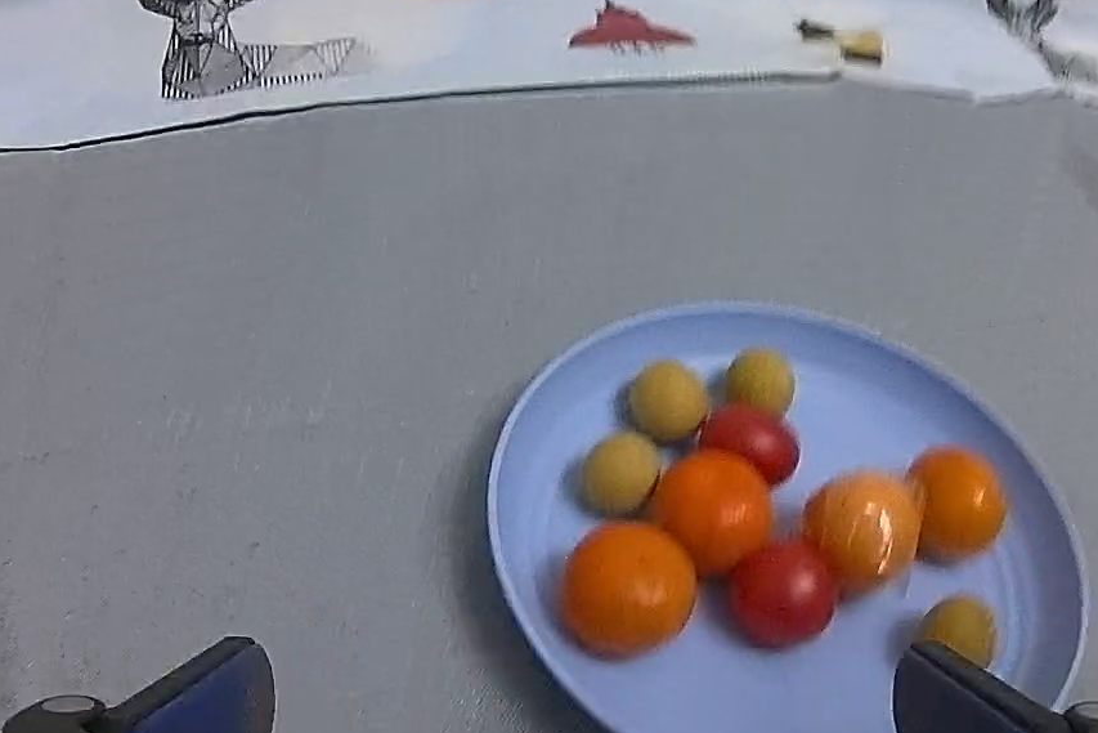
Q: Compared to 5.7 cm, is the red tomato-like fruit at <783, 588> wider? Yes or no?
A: no
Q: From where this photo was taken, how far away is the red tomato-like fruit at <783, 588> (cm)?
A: 28 cm
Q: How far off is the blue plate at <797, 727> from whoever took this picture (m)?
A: 0.27 m
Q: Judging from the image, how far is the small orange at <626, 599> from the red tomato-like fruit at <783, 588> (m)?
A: 0.05 m
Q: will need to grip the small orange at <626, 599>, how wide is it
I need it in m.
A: 0.04 m
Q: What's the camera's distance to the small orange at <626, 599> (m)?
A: 0.26 m
